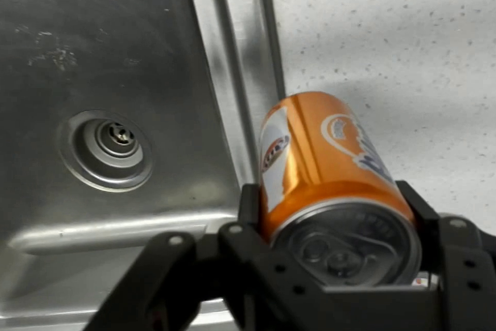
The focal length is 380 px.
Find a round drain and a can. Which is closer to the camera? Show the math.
Round drain: pixel (103, 144), depth ≈ 48.3 cm
Can: pixel (337, 219), depth ≈ 13.1 cm
Depths: 13.1 < 48.3
Answer: can
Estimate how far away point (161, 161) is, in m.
0.465
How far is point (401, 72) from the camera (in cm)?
26.3
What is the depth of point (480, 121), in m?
0.281
